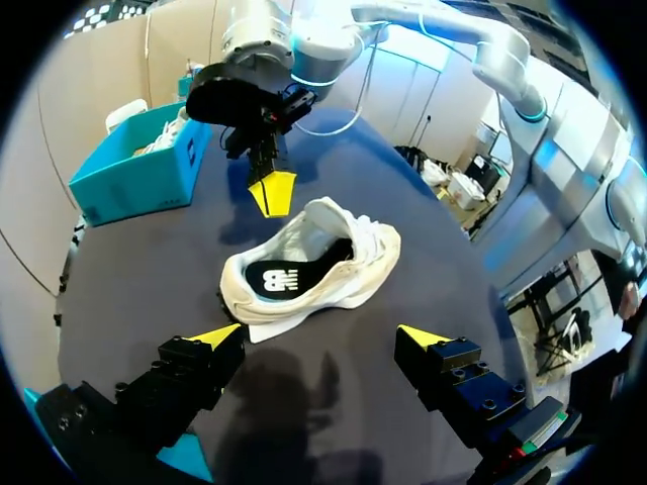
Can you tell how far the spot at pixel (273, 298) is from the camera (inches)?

8.5 in.

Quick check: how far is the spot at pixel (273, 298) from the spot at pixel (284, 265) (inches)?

2.0 in.

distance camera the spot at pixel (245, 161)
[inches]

19.4 in.

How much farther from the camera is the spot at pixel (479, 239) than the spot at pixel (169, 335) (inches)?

19.7 in.

